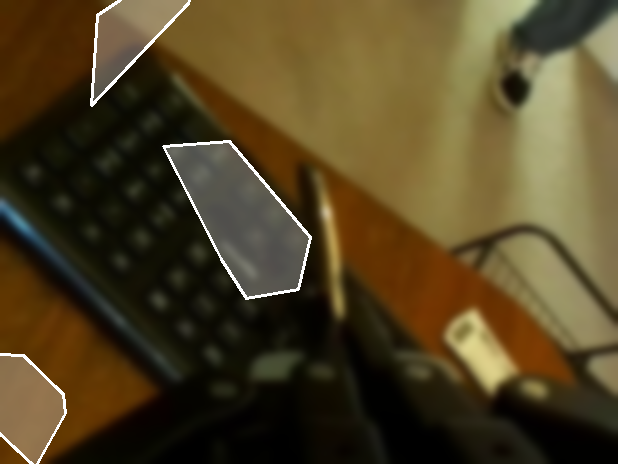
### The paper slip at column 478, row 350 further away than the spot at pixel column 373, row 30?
No

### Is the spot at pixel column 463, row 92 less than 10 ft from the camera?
Yes

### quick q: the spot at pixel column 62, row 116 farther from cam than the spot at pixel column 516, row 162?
No

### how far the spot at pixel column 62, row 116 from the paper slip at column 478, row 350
I'd say 1.0 ft.

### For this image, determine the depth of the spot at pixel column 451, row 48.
Maybe 6.5 ft.

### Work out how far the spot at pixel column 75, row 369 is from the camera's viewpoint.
It's about 1.0 ft away.

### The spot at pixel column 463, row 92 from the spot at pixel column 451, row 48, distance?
The distance is about 0.4 ft.

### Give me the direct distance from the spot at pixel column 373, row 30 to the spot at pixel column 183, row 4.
1.8 ft

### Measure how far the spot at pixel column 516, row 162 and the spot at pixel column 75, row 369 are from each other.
They're about 6.0 ft apart.

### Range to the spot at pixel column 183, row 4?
Maybe 4.8 ft.

